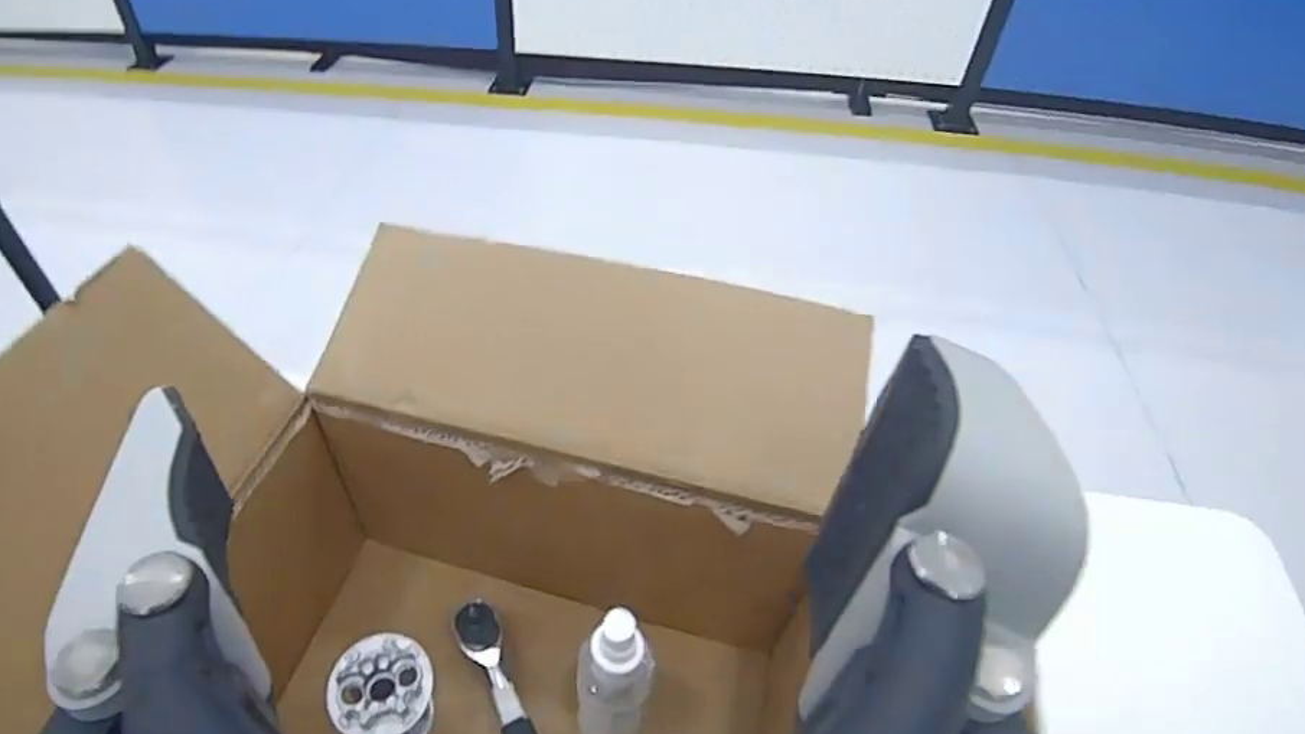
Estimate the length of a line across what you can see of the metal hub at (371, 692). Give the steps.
Physical size ≈ 5.8 cm
Endpoints: (326, 692), (433, 692)
Size in pixels = 433 - 326 = 107 px
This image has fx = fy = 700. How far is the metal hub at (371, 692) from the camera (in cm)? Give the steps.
Depth = focal length * physical size / size in pixels = 700 * 5.8 / 107 = 37.9 cm
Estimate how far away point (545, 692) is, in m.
0.43
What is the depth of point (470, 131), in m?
2.08
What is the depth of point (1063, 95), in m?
2.06
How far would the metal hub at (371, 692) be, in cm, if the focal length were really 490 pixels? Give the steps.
Depth = focal length * physical size / size in pixels = 490 * 5.8 / 107 = 26.6 cm
